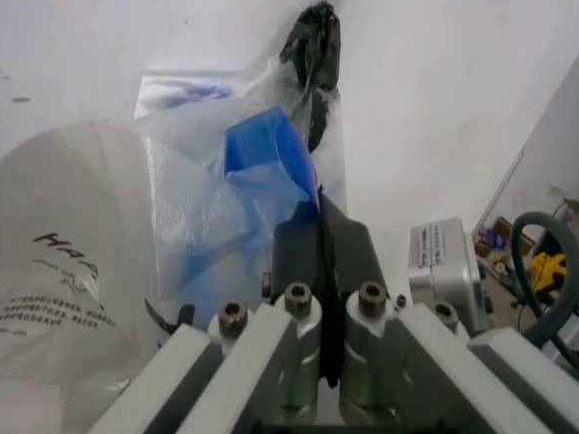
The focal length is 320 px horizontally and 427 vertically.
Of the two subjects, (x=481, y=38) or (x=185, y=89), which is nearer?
(x=185, y=89)

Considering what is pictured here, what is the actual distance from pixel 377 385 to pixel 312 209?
0.192ft

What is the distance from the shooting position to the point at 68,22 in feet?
0.857

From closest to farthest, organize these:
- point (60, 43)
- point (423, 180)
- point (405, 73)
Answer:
point (60, 43)
point (405, 73)
point (423, 180)

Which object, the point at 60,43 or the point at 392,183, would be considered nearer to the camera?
the point at 60,43

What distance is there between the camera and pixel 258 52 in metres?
0.335

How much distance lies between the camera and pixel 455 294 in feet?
0.432

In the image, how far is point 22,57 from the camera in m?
0.257

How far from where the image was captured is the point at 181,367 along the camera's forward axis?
0.068 m

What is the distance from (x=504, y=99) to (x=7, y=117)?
0.661 metres

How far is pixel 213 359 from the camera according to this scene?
7.6cm

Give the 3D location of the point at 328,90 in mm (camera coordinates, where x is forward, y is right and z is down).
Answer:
(348, 42, -102)

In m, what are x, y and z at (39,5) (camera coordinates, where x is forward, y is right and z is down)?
(0.249, -0.198, -0.125)

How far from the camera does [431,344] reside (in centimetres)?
6.8

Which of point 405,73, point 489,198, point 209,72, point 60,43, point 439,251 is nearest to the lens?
point 439,251

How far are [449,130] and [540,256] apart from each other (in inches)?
120.66

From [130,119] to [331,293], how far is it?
0.929 ft

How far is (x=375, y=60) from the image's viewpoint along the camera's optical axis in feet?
1.315

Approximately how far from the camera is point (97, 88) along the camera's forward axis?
0.943 feet

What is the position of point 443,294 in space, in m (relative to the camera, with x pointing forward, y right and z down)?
(0.133, 0.063, 0.024)

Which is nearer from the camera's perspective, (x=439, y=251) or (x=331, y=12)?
(x=439, y=251)

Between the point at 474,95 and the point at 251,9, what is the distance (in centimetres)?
37.6
